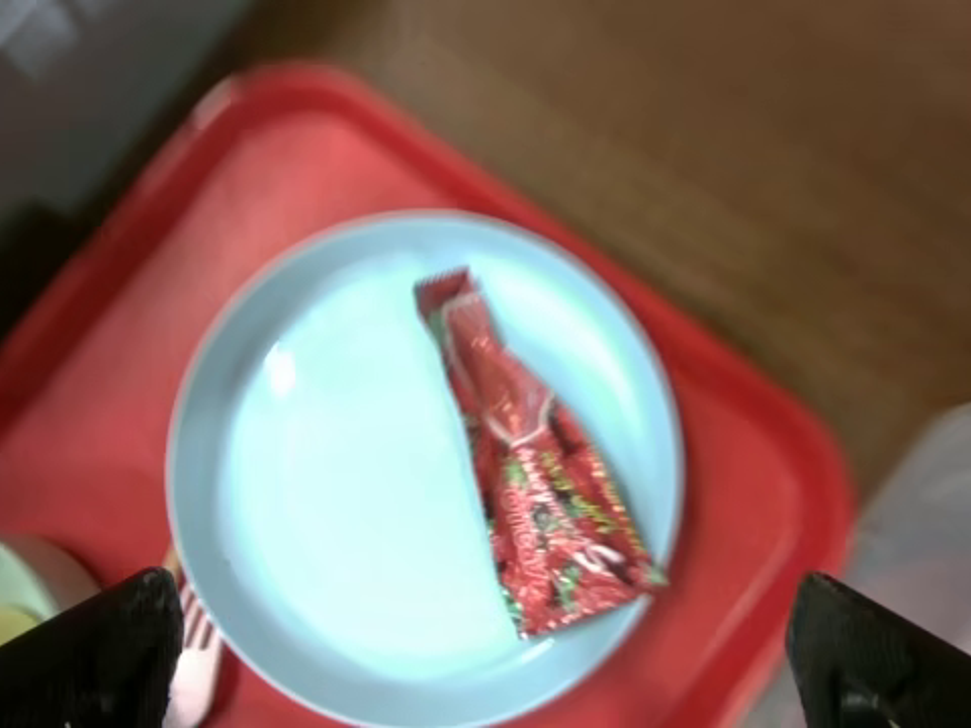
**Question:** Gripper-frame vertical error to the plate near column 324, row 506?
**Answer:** The TCP, moving up or down in the gripper's frame to center on the plate near column 324, row 506, needs to go 3.2 inches down.

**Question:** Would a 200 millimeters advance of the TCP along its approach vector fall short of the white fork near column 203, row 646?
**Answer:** no

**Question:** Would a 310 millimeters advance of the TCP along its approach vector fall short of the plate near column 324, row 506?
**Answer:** no

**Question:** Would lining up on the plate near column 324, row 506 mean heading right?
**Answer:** no

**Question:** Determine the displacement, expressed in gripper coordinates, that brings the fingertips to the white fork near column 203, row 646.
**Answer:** It's 4.1 inches left, 5.0 inches down and 4.1 inches forward.

